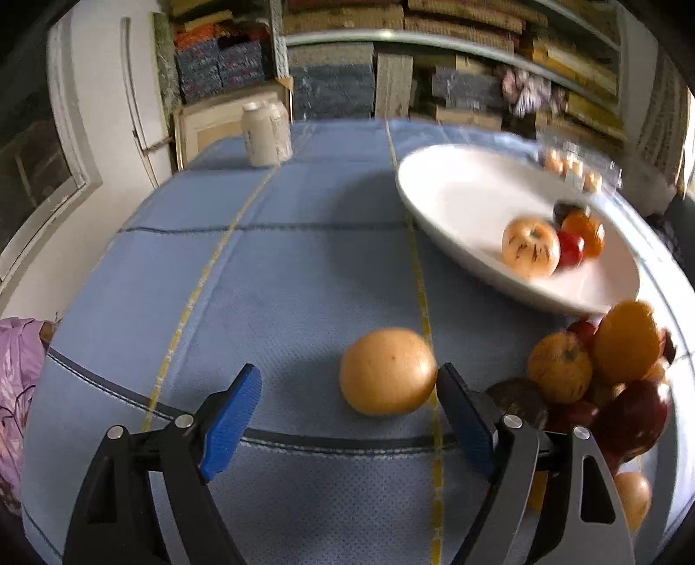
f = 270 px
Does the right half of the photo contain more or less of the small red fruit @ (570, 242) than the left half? more
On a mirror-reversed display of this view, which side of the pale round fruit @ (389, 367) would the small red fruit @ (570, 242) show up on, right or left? left
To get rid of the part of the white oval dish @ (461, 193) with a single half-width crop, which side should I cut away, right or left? right
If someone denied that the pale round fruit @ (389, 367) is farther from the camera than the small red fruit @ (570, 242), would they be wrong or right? right
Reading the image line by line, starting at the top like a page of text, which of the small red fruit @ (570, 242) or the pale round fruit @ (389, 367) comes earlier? the small red fruit
